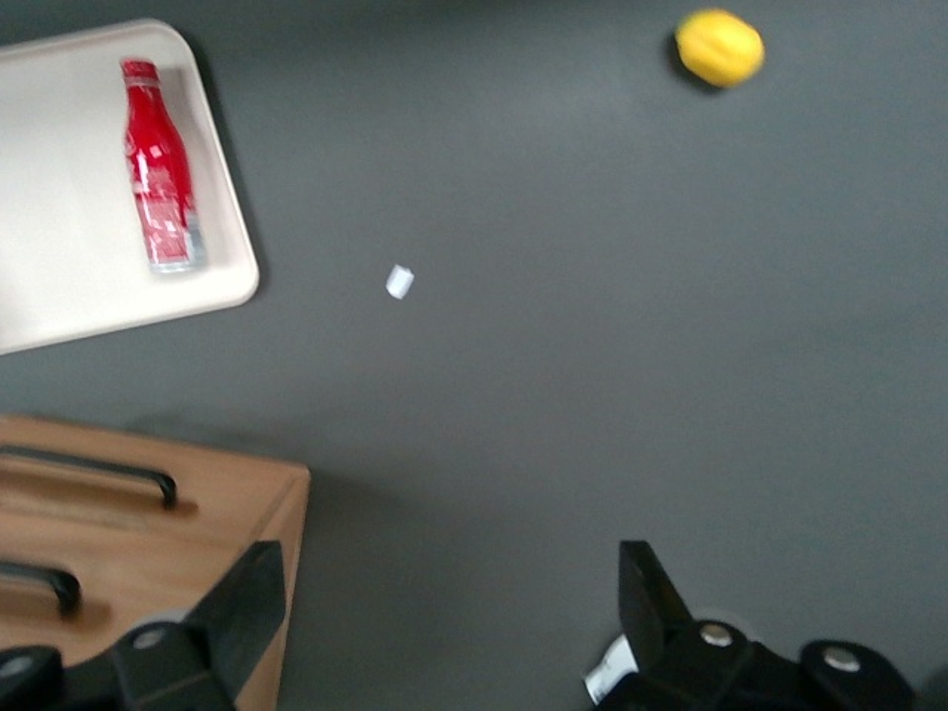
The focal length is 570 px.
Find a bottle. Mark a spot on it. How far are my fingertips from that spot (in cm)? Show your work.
Where the fingertips would meet: at (444, 552), depth ≈ 15.5 cm
Bottle: at (156, 156), depth ≈ 52.9 cm
Forward = object depth - fingertip depth = 52.9 - 15.5 = 37.4 cm
Right of the fingertips ≈ -29.4 cm
Down from the fingertips ≈ -24.1 cm
Total distance = √(forward² + right² + down²) = √(37.4² + (-29.4)² + (-24.1)²) = 53.3 cm
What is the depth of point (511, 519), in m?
0.679
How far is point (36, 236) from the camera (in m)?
0.571
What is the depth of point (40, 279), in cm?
58.1
